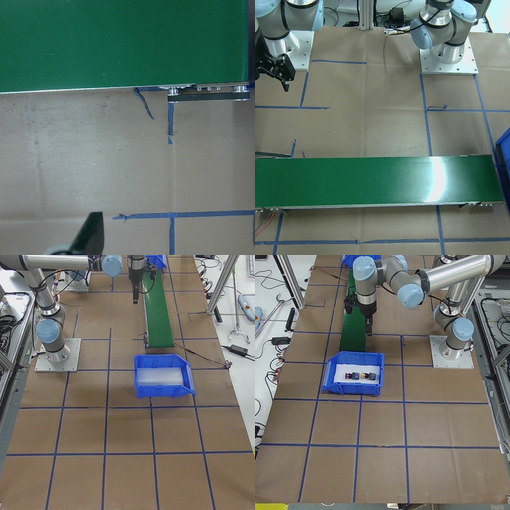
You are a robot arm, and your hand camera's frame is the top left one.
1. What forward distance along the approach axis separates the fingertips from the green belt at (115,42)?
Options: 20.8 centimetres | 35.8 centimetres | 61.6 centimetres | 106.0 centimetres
20.8 centimetres
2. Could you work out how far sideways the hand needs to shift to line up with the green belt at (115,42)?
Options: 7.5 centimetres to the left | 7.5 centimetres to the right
7.5 centimetres to the left
